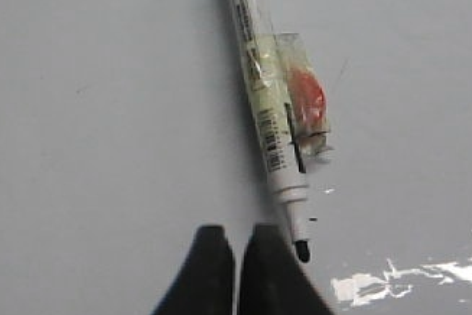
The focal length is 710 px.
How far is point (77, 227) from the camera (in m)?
0.287
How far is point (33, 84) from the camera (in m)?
0.307
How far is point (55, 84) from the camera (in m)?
0.307
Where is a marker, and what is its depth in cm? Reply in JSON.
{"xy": [263, 77], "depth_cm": 27.5}
